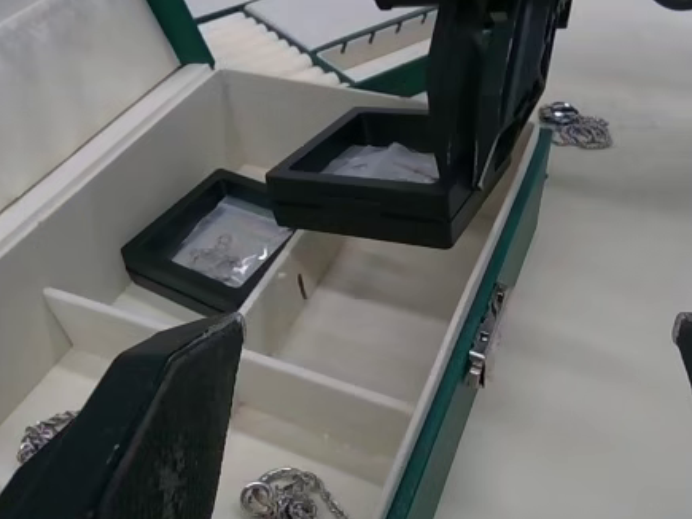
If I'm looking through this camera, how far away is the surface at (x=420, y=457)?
16.5 cm
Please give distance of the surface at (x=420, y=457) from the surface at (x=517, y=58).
11.9 cm
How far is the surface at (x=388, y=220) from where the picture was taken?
20.6 cm
